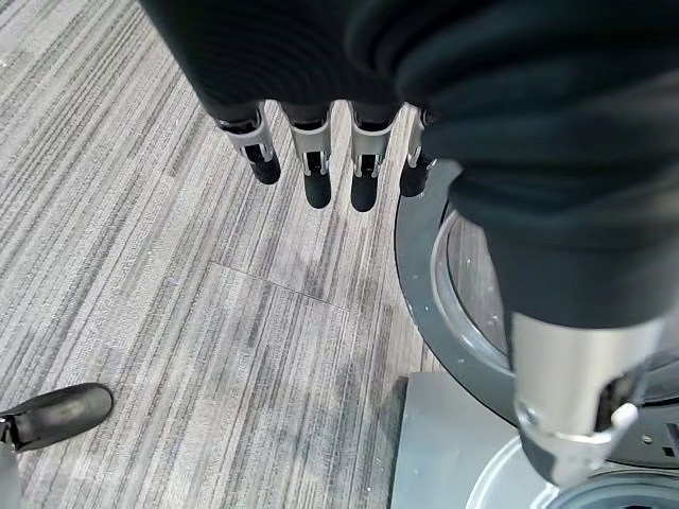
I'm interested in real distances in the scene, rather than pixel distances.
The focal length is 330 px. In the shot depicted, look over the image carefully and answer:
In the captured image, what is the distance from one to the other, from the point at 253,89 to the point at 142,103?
26.34 inches

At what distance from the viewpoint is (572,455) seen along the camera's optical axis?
3.47 inches

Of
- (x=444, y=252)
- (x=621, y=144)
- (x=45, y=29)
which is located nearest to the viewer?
(x=621, y=144)

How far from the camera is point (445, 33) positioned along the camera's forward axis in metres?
0.049

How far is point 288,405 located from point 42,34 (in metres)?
0.745

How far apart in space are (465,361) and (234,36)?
1.514 feet

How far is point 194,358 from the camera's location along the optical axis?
0.523 m

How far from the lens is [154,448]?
1.555ft

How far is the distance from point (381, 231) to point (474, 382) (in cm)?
42.1

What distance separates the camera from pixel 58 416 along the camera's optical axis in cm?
41.4

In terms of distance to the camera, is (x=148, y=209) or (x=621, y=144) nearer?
(x=621, y=144)

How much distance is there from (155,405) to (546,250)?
567 millimetres

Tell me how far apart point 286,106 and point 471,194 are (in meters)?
0.057

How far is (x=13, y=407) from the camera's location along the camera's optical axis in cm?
40.3

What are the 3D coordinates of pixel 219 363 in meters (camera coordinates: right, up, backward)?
(-0.209, -0.148, -0.538)

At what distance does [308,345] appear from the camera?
0.619m

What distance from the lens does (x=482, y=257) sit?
38.2cm

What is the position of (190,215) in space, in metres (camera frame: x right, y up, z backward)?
(-0.274, 0.098, -0.577)

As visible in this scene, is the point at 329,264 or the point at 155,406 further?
the point at 329,264

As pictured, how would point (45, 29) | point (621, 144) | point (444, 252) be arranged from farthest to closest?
point (45, 29), point (444, 252), point (621, 144)

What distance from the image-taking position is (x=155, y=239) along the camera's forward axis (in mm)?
543

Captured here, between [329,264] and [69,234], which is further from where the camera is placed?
[329,264]

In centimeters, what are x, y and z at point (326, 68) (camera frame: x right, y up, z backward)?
(-0.4, 4.1, -6.7)
